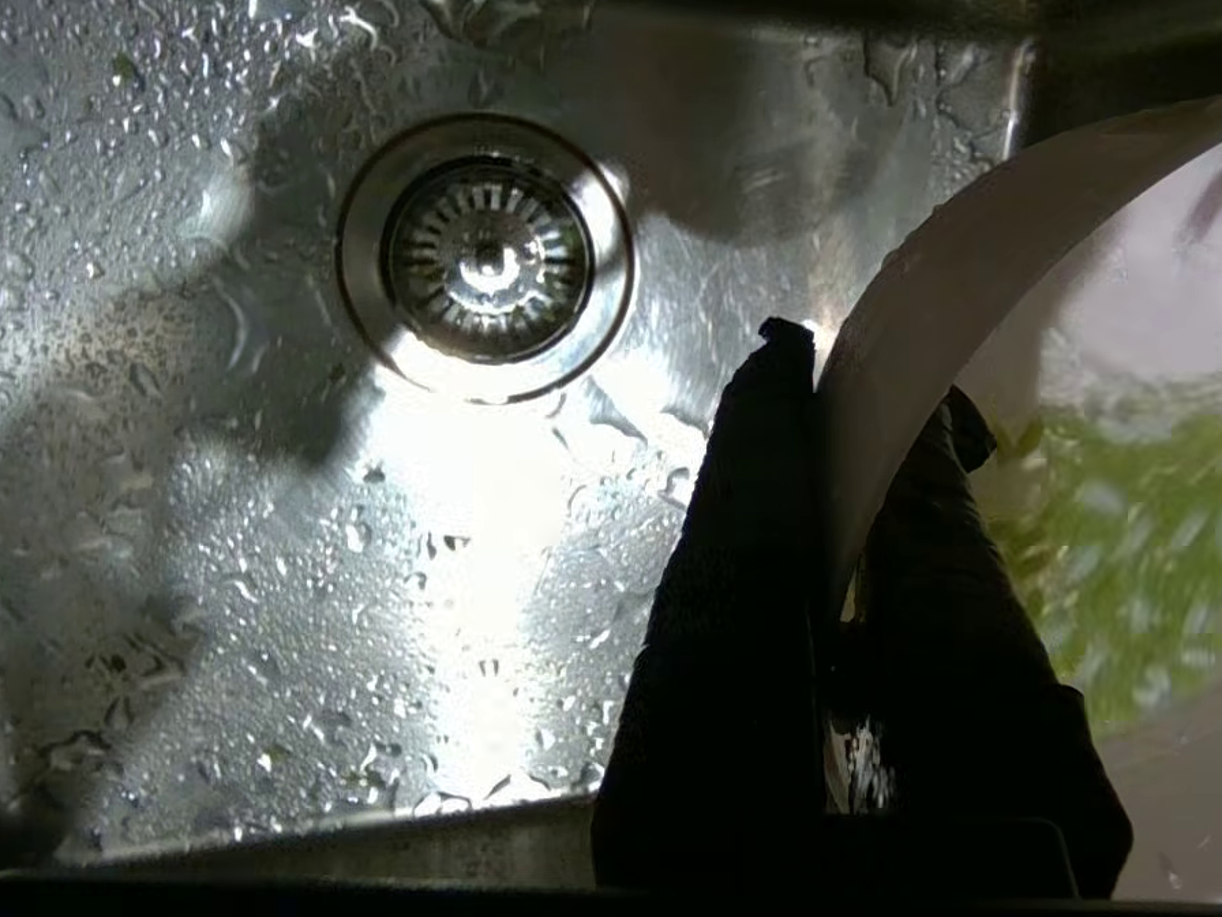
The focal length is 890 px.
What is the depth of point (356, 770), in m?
0.431
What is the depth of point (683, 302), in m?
0.408
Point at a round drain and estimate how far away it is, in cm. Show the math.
Pixel: (483, 246)
Edge pixels: (338, 259), (630, 259)
Size in the image = 630 - 338 = 292 px
True size: about 12.1 cm
Depth = focal length * true size / size in the image = 890 * 12.1 / 292 = 36.9 cm
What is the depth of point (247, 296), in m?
0.358
